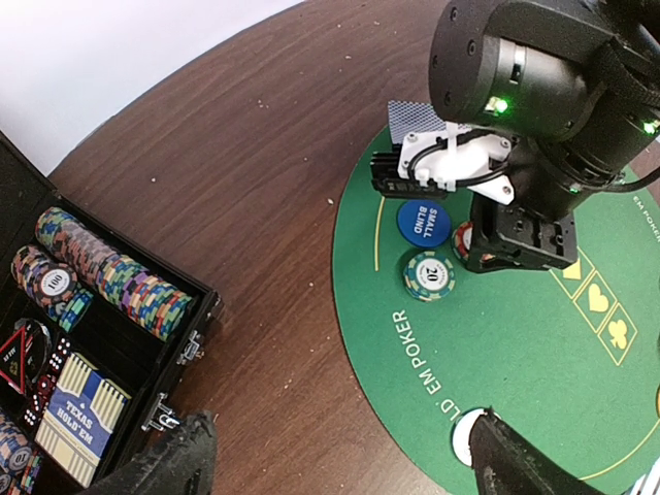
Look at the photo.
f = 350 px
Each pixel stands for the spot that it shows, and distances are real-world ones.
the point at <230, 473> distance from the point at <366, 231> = 225 millimetres
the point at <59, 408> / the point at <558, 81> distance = 366 millimetres
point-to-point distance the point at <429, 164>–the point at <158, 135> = 293 millimetres
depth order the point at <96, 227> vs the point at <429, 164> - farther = the point at <96, 227>
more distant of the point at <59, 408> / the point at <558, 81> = the point at <59, 408>
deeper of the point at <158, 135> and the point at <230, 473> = the point at <158, 135>
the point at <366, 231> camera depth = 296 millimetres
